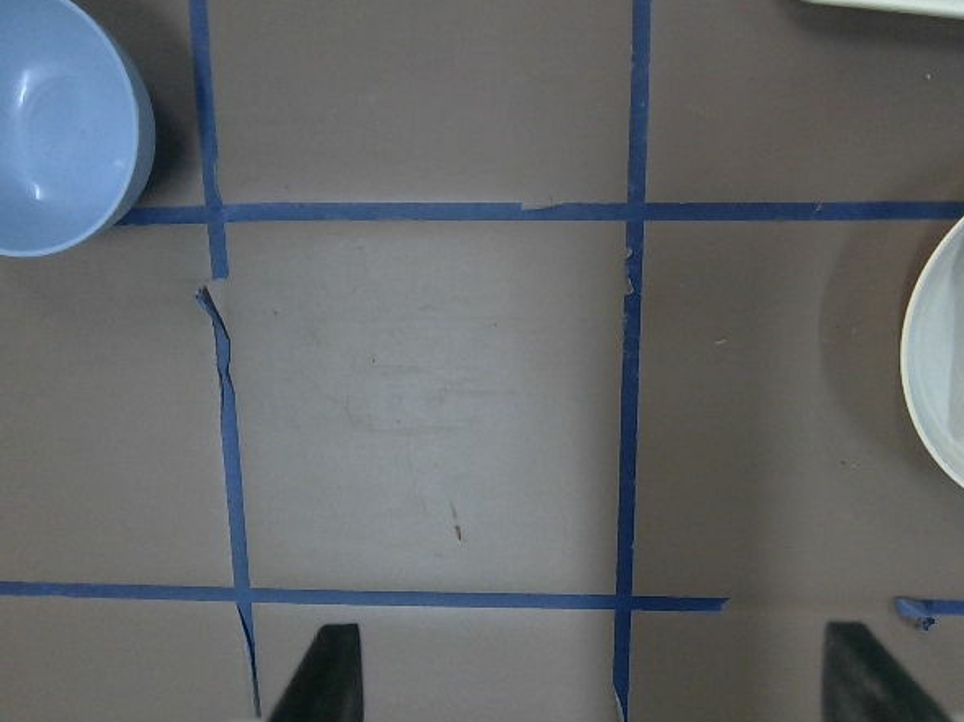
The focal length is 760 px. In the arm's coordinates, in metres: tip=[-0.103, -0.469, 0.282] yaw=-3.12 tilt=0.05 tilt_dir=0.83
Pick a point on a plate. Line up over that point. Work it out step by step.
Plate: pixel (945, 319)
Going straight down, the gripper lands at: (569, 394)
Offset right in the image ≈ 0.209 m
Offset up in the image ≈ 0.041 m
Image right, in the arm's axes = (cos(yaw), sin(yaw)) = (cos(-3.12), sin(-3.12)) = (-1.000, -0.022)
Image up, in the arm's axes = (-sin(yaw), cos(yaw)) = (0.022, -1.000)
Move = offset right × image right + offset up × image up = 0.209 × (-1.000, -0.022) + 0.041 × (0.022, -1.000) = (-0.208, -0.046) m
New position = tip + move = (-0.103, -0.469) + (-0.208, -0.046) = (-0.311, -0.515) m
Length of the move = √((-0.208)² + (-0.046)²) = 0.213 m
Lined up to begin with (within 0.02 m)? 0.213 ≥ 0.02, so no
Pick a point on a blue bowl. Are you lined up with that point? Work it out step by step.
Blue bowl: pixel (77, 131)
Going straight down, the gripper lands at: (569, 394)
Offset right in the image ≈ -0.272 m
Offset up in the image ≈ 0.155 m
Image right, in the arm's axes = (cos(yaw), sin(yaw)) = (cos(-3.12), sin(-3.12)) = (-1.000, -0.022)
Image up, in the arm's axes = (-sin(yaw), cos(yaw)) = (0.022, -1.000)
Move = offset right × image right + offset up × image up = -0.272 × (-1.000, -0.022) + 0.155 × (0.022, -1.000) = (0.275, -0.149) m
New position = tip + move = (-0.103, -0.469) + (0.275, -0.149) = (0.172, -0.618) m
Length of the move = √(0.275² + (-0.149)²) = 0.313 m
Lined up (within 0.02 m)? 0.313 ≥ 0.02, so no
